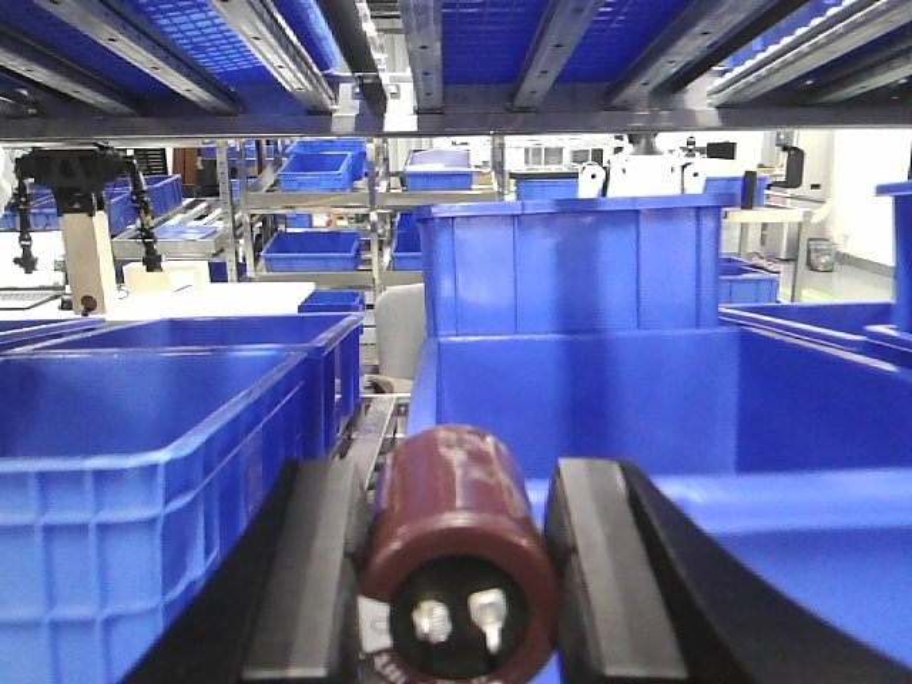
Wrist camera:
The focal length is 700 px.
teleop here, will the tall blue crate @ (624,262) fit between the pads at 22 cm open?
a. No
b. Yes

b

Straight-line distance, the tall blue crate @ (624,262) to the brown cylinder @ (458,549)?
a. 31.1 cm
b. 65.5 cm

b

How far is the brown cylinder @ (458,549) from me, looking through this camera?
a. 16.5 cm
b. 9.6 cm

b

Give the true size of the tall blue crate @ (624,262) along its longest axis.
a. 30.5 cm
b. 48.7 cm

a

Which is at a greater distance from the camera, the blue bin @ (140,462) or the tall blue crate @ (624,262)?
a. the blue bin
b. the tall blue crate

b

